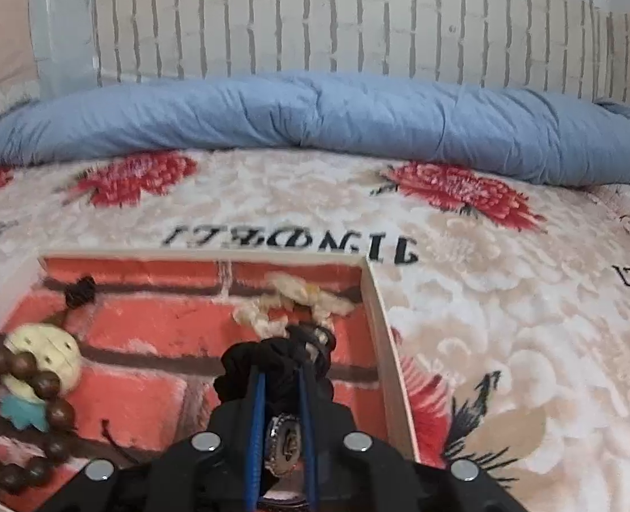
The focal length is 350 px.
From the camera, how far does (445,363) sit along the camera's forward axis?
0.784ft

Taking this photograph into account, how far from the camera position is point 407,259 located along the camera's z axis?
1.152 feet

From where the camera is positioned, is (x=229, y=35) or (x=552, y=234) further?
(x=229, y=35)

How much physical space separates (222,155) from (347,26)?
61.7cm

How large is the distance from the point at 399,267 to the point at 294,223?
0.425 ft

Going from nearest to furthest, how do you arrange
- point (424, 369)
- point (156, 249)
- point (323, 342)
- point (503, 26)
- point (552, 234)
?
point (323, 342) → point (424, 369) → point (156, 249) → point (552, 234) → point (503, 26)

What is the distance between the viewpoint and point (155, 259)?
0.29 meters

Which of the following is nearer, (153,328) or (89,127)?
(153,328)

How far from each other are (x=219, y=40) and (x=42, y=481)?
1148mm

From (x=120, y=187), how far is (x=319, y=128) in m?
0.38

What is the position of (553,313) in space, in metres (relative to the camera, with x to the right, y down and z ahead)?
(0.232, 0.049, 0.278)

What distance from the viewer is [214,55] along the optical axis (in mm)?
948

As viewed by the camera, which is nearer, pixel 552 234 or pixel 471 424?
pixel 471 424

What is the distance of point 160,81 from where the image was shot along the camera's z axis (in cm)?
82.2

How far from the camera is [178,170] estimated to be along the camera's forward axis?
0.59 meters

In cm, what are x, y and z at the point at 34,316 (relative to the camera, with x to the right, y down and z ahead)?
(-24.9, 5.0, 23.5)

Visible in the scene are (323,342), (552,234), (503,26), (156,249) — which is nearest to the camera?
(323,342)

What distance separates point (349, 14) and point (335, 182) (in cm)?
70.8

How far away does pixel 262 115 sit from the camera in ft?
2.10

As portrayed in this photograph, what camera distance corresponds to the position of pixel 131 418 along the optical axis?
17.5 cm

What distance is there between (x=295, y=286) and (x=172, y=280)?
12.0cm

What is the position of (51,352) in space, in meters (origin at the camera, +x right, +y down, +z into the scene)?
(-0.164, 0.058, 0.166)

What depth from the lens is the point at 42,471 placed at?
11.8 cm
